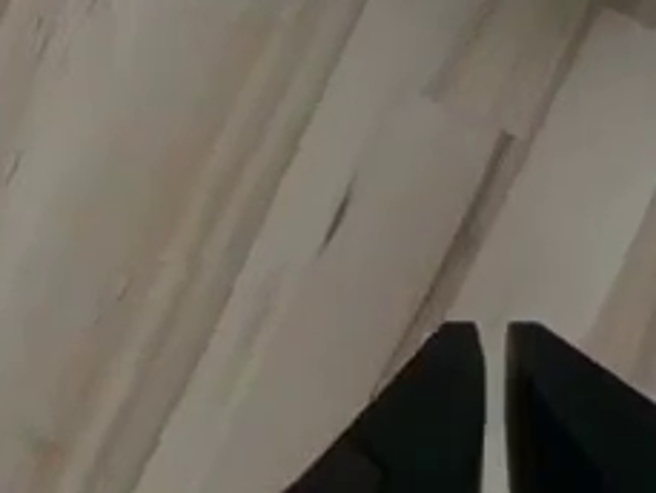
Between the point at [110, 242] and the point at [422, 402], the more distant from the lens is the point at [110, 242].
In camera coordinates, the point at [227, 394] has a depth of 12 inches.
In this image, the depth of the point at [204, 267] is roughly 12 inches.
